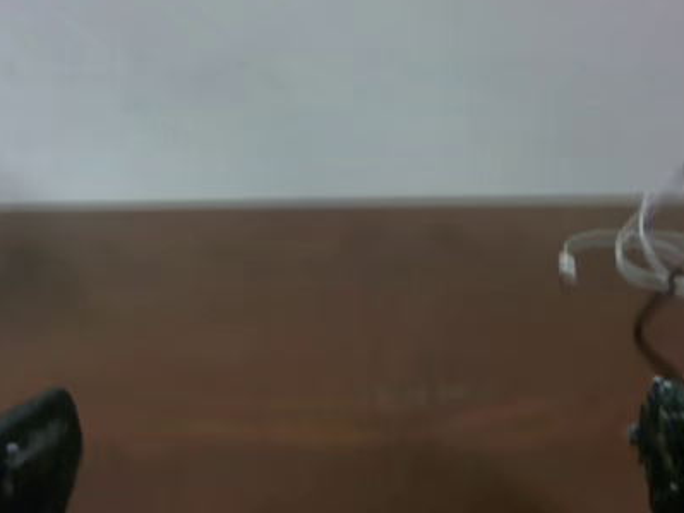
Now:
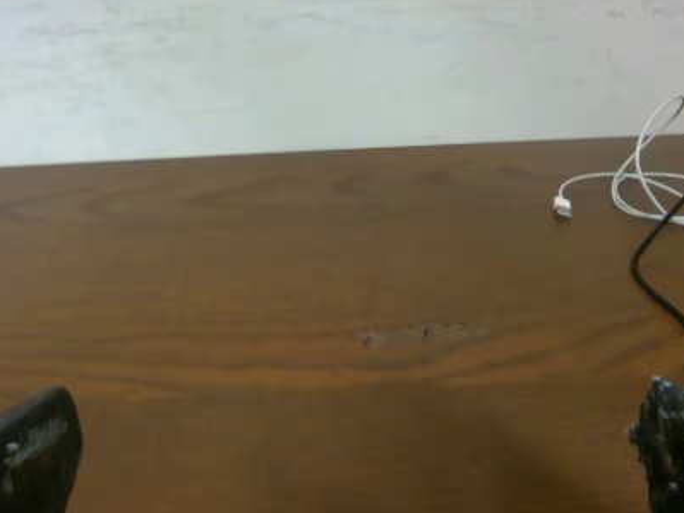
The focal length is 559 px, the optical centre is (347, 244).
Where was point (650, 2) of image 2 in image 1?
[653, 70]
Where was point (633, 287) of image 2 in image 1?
[637, 352]
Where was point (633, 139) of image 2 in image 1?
[636, 197]
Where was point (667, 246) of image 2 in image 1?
[671, 310]
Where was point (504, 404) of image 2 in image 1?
[507, 466]
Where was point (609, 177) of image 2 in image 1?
[613, 235]
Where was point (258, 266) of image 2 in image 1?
[268, 316]
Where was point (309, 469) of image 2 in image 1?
out of view
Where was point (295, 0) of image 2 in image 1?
[313, 58]
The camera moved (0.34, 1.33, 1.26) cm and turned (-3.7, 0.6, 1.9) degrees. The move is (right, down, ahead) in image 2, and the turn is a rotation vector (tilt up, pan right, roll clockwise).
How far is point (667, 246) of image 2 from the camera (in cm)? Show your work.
Match in image 1: (671, 310)
Lens distortion: small
Without the rotation = (671, 310) rotated by (3.7, -0.6, -1.9) degrees = (663, 263)
Shift in y = 263 - 246 = 17 px
Pixels from centre = 263 - 244 = 19 px
Depth = (focal length * move down - pixels from centre * move ahead) / shift = (559 * 1.33 - 19 * 1.26) / 17 = (743.47 - 23.94) / 17 = 719.53 / 17 = 42.3 cm
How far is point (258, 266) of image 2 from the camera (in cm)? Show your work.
Match in image 1: (268, 316)
Lens distortion: small
Without the rotation = (268, 316) rotated by (3.7, -0.6, -1.9) degrees = (264, 282)
Shift in y = 282 - 266 = 16 px
Pixels from centre = 282 - 244 = 38 px
Depth = (focal length * move down - pixels from centre * move ahead) / shift = (559 * 1.33 - 38 * 1.26) / 16 = (743.47 - 47.88) / 16 = 695.59 / 16 = 43.5 cm
